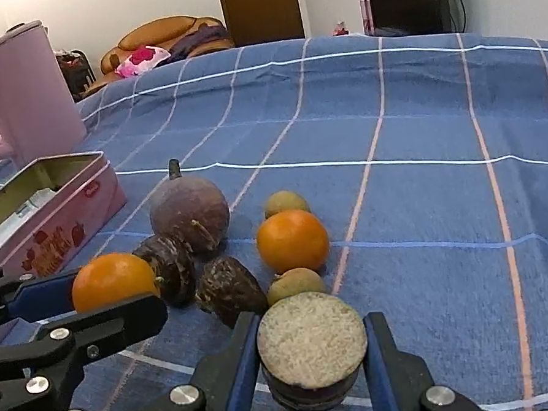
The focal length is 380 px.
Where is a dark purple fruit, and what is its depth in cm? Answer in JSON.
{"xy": [189, 209], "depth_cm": 20.1}
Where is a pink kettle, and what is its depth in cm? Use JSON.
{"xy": [32, 107], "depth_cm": 42.2}
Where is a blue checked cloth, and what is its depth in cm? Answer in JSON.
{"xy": [544, 270], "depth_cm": 15.7}
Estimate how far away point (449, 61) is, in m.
0.34
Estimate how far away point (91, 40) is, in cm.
343.5
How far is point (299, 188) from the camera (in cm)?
26.9
